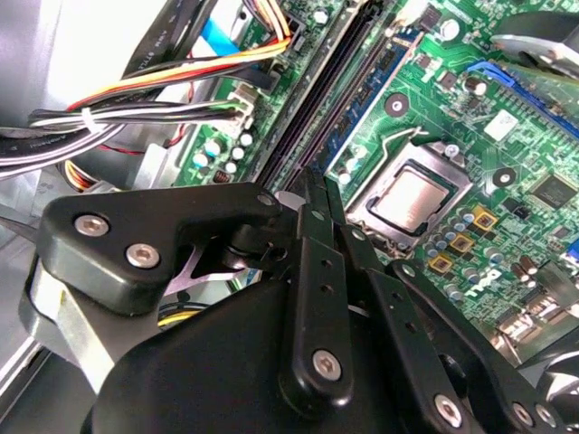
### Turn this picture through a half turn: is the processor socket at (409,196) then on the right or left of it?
left

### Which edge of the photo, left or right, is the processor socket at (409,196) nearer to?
right

